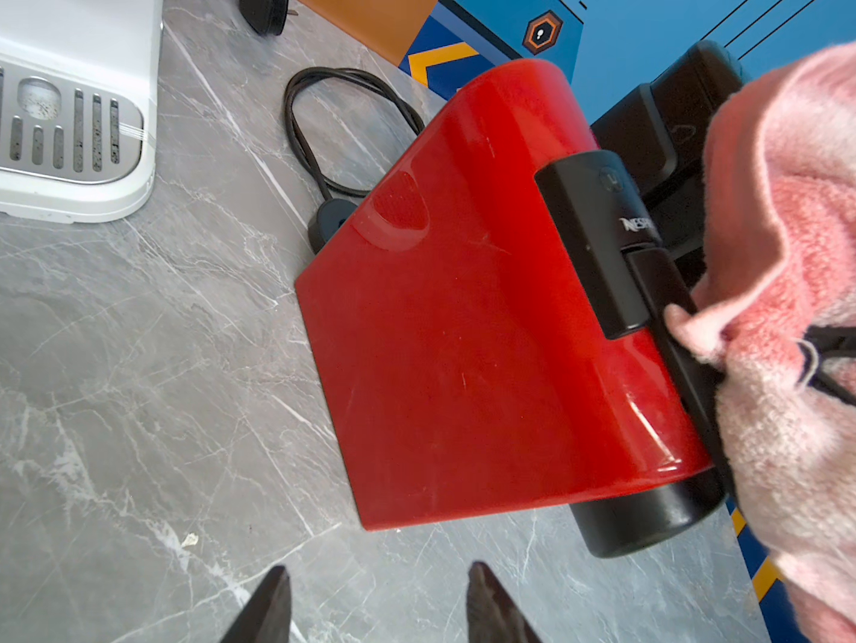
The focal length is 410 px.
toward the red coffee machine seen at (512, 385), the camera-relative depth direction for the black plug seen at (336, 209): closer
The black plug is, relative to the gripper in this image, on the left.
The black plug, when compared with the red coffee machine seen at (512, 385) in the photo, sits on the left.
Left/right direction to push the black plug to the pink towel seen at (838, 154): right.
the depth move for the pink towel seen at (838, 154) to reach the black plug, relative to the camera, is farther
the on-screen vertical direction for getting the red coffee machine seen at (512, 385) to the black plug is up
